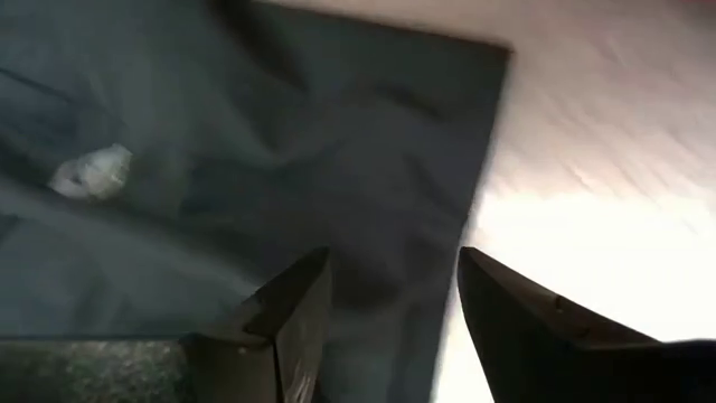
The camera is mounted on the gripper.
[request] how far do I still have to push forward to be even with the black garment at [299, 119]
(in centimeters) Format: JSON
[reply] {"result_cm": 7.8}
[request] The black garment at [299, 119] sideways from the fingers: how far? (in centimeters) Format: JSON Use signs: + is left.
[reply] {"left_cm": 4.0}
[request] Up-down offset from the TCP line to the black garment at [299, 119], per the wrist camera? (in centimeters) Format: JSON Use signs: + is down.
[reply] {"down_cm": -3.3}
